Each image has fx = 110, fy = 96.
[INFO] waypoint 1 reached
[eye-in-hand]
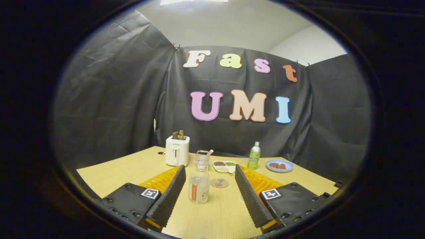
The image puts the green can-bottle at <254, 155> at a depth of 0.557 m.
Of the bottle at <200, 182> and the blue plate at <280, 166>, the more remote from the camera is the blue plate.
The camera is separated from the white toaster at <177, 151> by 0.499 m.
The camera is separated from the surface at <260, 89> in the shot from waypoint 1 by 0.937 m.
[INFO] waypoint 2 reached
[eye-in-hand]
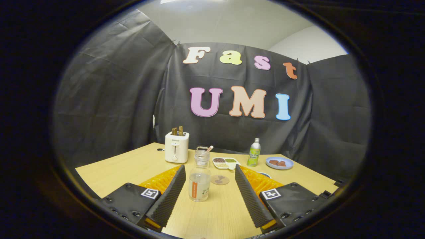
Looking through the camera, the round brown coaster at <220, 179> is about 0.403 m away.
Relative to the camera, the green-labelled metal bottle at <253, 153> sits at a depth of 0.558 m.
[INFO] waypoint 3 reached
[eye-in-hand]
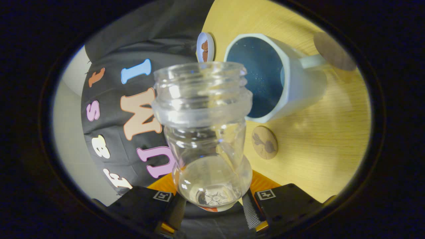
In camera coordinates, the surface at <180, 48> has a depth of 0.607 m.
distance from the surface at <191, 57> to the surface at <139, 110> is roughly 0.558 m
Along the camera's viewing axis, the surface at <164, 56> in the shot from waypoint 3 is 0.595 m out.
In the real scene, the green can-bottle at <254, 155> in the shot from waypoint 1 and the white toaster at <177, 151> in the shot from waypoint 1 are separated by 0.413 m, point to point.
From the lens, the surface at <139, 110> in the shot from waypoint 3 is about 0.611 m away.
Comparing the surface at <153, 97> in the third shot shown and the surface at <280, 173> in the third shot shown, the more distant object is the surface at <153, 97> in the third shot shown.
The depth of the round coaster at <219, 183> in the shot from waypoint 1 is 0.401 m.
